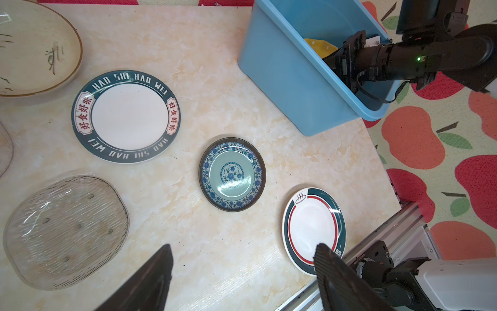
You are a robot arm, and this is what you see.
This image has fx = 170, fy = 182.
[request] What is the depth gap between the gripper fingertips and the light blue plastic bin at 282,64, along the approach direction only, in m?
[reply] About 0.339 meters.
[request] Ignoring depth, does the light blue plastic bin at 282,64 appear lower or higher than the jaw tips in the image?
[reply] Higher.
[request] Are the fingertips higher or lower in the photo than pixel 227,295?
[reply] Higher.
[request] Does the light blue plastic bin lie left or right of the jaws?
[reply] Right.
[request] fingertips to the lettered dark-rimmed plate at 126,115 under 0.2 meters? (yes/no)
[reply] No.
